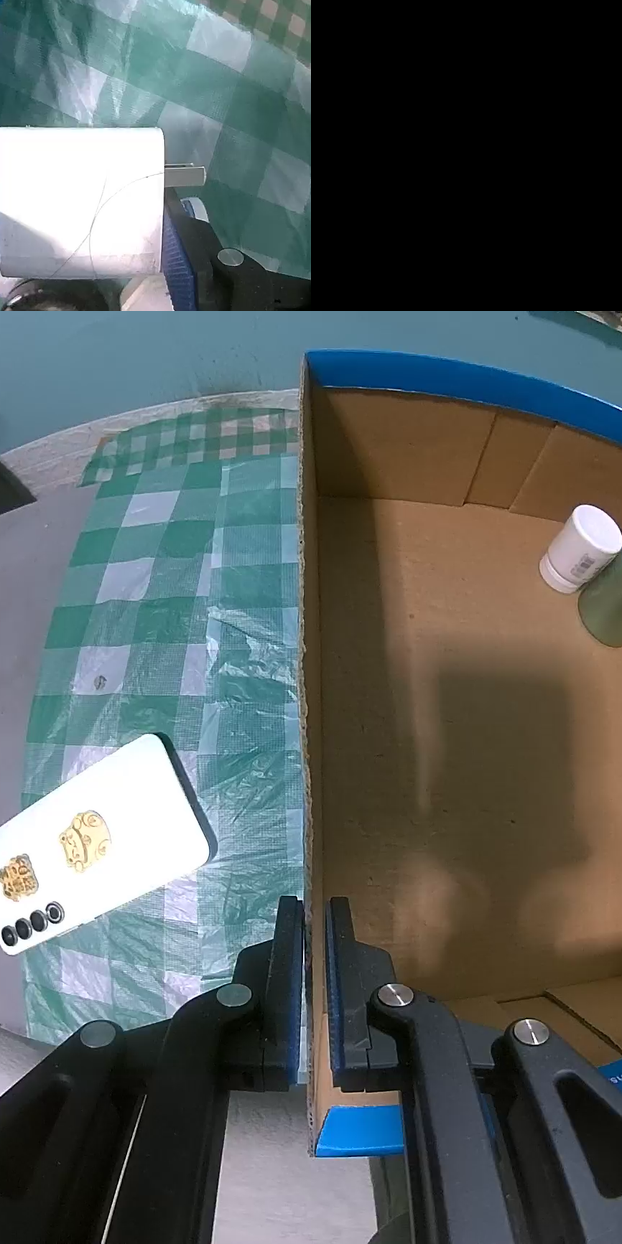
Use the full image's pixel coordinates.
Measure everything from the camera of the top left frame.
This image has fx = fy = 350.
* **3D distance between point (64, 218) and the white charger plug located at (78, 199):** 7 millimeters
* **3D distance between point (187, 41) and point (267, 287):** 143 millimeters
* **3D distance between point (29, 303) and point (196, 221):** 101 millimeters
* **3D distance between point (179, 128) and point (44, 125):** 70 millimeters
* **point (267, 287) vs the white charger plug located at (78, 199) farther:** the white charger plug located at (78, 199)
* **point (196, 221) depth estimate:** 103 millimeters
